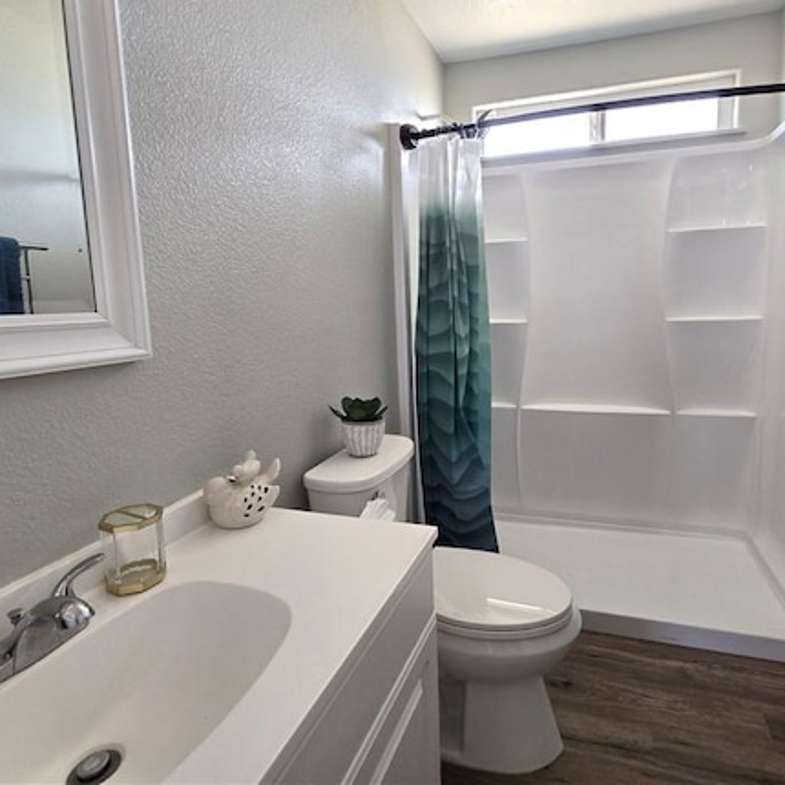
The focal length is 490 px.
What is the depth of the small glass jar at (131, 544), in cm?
79.0
